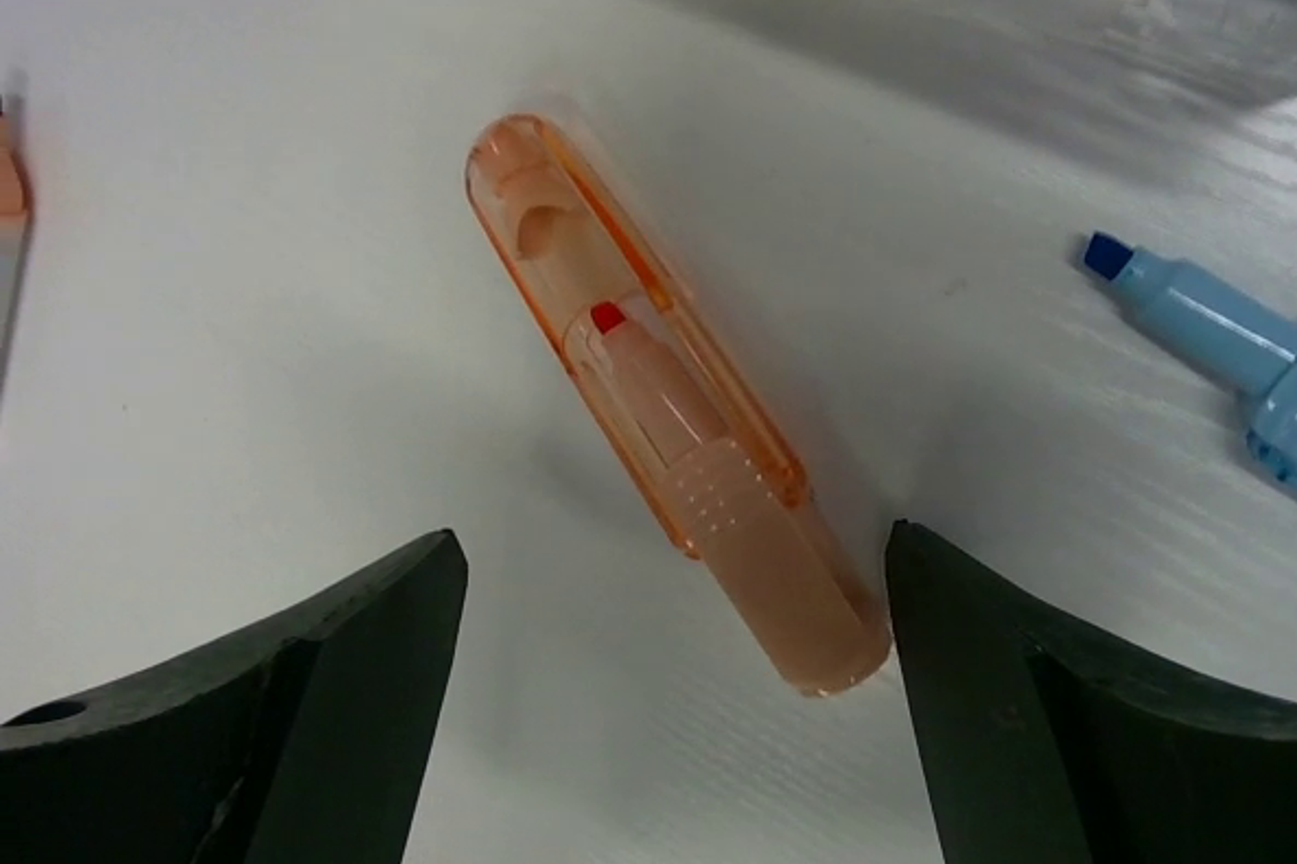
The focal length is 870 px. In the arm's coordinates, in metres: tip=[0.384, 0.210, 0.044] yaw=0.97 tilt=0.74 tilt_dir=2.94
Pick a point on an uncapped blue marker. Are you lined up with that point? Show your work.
Uncapped blue marker: pixel (1280, 372)
Where the gripper would land if it went straight down: (678, 541)
Offset right in the image ≈ 0.088 m
Offset up in the image ≈ 0.032 m
Image right, in the arm's axes = (cos(yaw), sin(yaw)) = (cos(0.97), sin(0.97)) = (0.565, 0.825)
Image up, in the arm's axes = (-sin(yaw), cos(yaw)) = (-0.825, 0.565)
Move = offset right × image right + offset up × image up = 0.088 × (0.565, 0.825) + 0.032 × (-0.825, 0.565) = (0.023, 0.091) m
New position = tip + move = (0.384, 0.210) + (0.023, 0.091) = (0.407, 0.301) m
Length of the move = √(0.023² + 0.091²) = 0.094 m
Lined up (within 0.02 m)? 0.094 ≥ 0.02, so no
